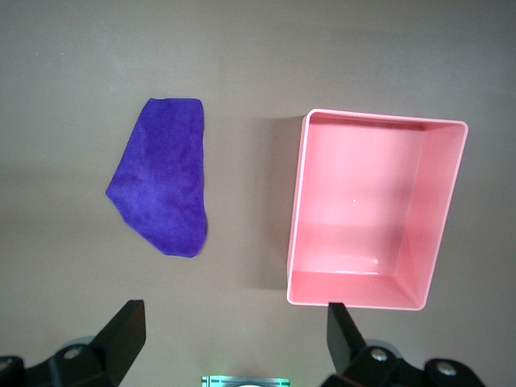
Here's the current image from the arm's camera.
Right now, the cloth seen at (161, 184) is 0.442 meters from the gripper tips.
